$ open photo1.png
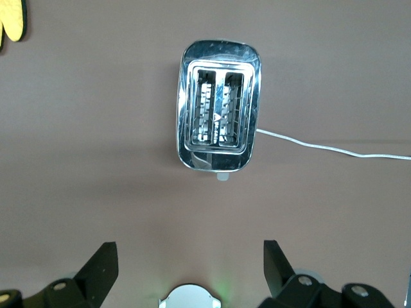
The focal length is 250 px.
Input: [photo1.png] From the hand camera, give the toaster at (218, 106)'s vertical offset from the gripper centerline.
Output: Up 0.116 meters
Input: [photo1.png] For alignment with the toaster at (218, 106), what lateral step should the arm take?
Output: Right 0.036 meters
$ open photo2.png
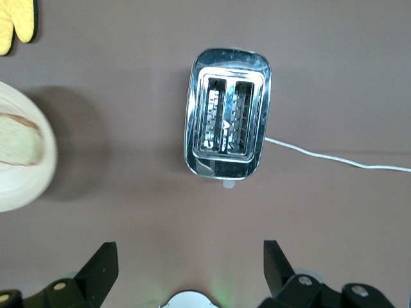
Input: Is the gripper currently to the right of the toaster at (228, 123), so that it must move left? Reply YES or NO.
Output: NO
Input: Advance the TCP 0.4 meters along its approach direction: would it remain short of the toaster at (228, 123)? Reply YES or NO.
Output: NO
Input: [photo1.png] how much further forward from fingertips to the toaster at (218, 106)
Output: About 0.325 meters
